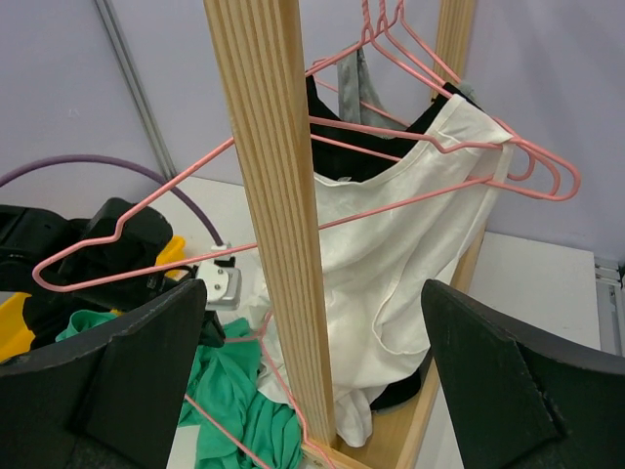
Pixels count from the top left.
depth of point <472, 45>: 62.4 centimeters
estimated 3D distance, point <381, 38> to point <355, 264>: 45.1 centimeters
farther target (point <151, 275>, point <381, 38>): point <381, 38>
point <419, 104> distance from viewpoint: 72.6 centimeters
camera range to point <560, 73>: 60.0 centimeters
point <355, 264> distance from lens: 46.5 centimeters
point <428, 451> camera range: 50.8 centimeters
